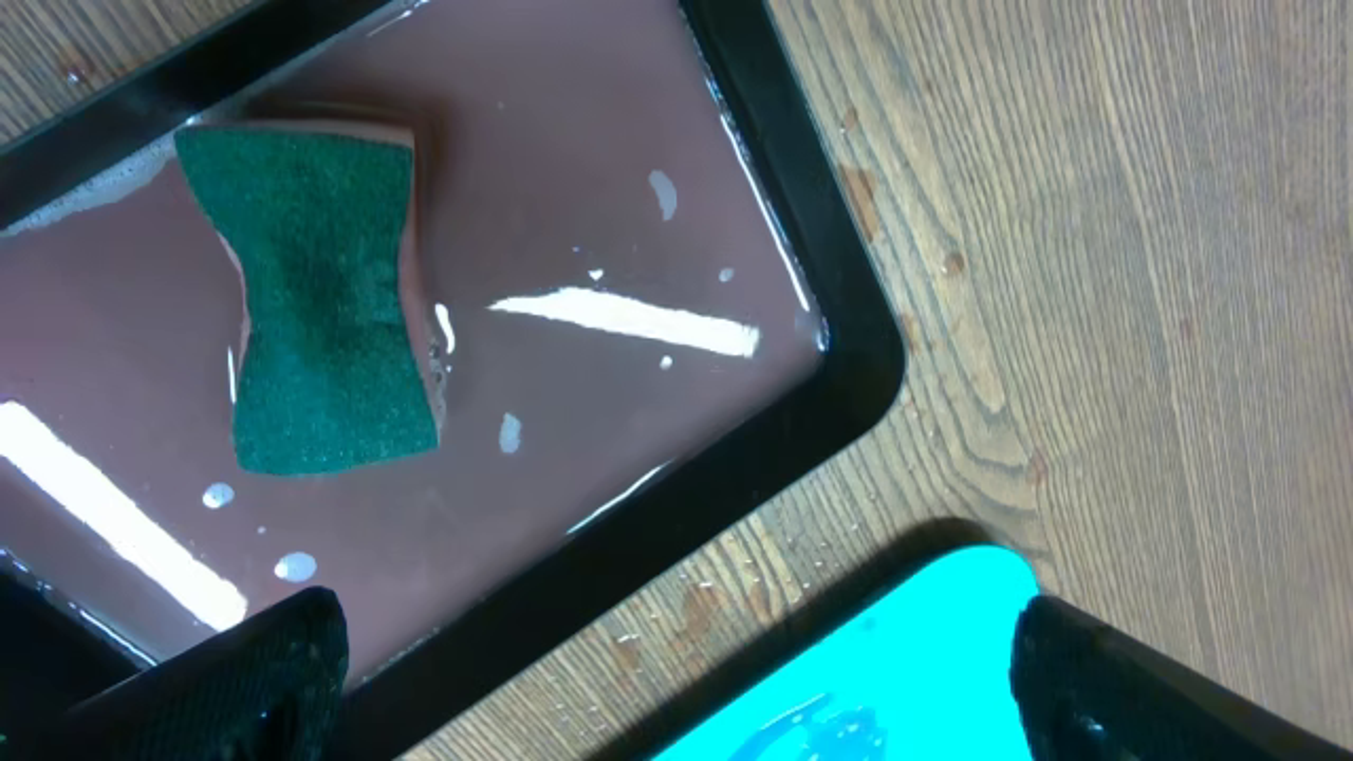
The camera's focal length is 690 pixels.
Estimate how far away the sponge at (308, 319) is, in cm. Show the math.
Actual span: about 9.0 cm
Endpoints: (292, 128), (322, 471)
Span in the image = sqrt((322 - 292)^2 + (471 - 128)^2) = 344 px
Distance = focal length * actual span / span in the image = 690 * 9.0 / 344 = 18.1 cm
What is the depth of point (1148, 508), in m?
0.363
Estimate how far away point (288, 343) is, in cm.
17.6
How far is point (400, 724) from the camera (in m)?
0.224
